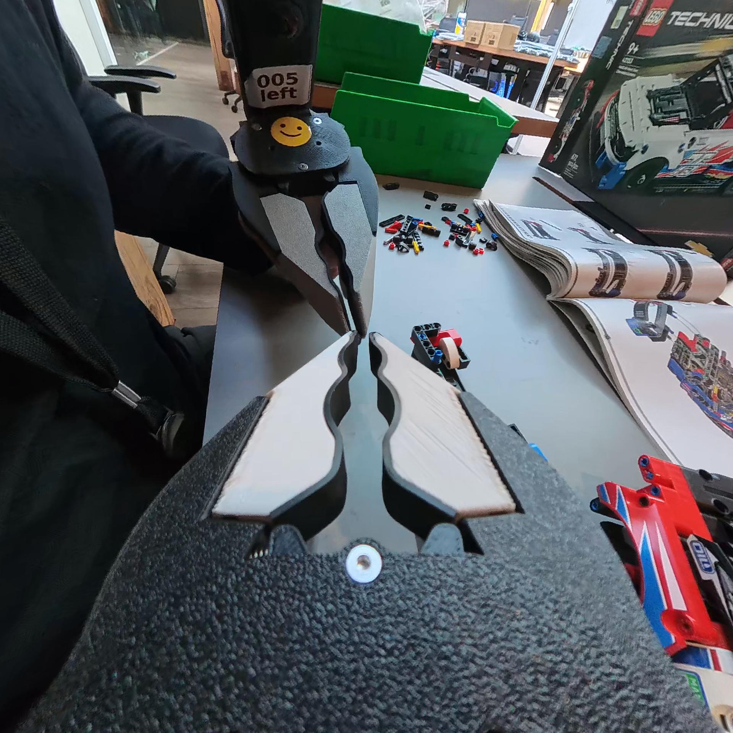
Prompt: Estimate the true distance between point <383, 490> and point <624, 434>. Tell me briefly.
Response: Somewhere around 243 mm.

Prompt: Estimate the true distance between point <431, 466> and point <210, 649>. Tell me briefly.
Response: Somewhere around 51 mm.

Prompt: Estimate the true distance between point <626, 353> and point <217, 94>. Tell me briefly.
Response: Somewhere around 4807 mm.

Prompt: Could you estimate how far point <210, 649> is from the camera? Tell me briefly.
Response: It's about 42 mm away.

